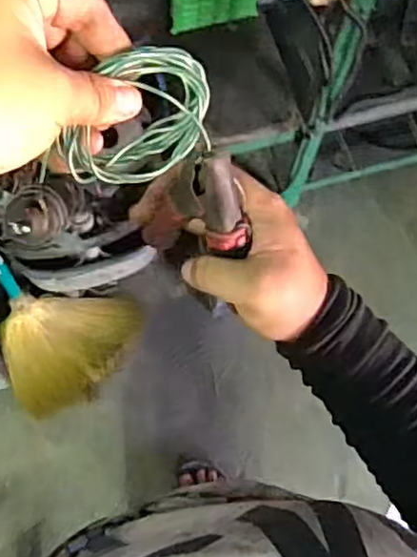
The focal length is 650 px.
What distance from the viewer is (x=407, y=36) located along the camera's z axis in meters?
1.161

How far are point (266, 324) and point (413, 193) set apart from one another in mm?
1361

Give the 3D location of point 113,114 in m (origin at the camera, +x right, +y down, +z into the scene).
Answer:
(-0.039, -0.068, 0.266)

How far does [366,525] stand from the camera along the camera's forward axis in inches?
11.04

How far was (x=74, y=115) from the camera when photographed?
9.47 inches

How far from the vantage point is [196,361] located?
4.573 feet

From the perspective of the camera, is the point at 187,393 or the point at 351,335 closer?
the point at 351,335

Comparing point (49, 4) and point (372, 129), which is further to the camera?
point (372, 129)

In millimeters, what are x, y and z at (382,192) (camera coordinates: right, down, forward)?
(435, -216, 1619)

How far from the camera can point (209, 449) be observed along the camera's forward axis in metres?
1.380

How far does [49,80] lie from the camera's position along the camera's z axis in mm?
224

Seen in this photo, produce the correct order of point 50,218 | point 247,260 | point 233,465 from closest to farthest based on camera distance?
point 50,218
point 247,260
point 233,465

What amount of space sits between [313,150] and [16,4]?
43.51 inches

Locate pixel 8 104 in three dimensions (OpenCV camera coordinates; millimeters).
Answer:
(-68, -59, 217)

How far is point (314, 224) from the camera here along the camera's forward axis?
5.016 ft

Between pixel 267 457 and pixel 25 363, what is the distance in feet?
1.766

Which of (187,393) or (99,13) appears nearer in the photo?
(99,13)

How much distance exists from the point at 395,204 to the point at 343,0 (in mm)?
817

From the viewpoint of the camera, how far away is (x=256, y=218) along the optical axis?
353mm

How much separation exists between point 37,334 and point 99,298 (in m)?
0.148

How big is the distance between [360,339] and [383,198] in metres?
1.323

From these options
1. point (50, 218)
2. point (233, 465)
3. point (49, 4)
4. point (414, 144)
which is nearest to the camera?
point (49, 4)

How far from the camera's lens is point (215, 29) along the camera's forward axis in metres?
1.206
